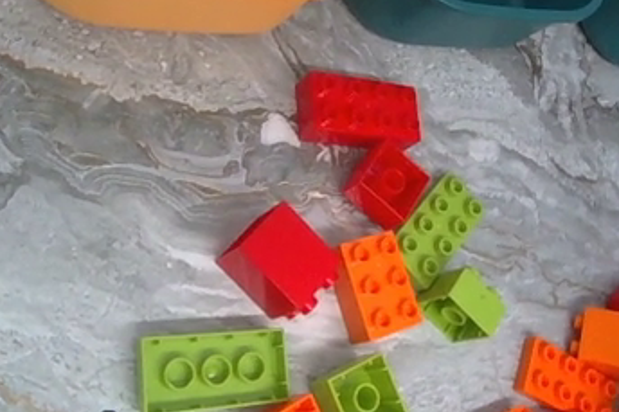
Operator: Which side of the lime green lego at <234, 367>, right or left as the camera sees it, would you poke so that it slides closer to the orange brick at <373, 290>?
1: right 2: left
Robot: 2
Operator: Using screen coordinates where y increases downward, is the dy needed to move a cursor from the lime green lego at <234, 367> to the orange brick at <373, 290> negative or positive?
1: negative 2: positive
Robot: 1
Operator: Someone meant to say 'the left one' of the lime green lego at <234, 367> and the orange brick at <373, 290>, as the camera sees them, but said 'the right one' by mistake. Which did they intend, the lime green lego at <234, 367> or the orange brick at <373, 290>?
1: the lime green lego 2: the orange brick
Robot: 1
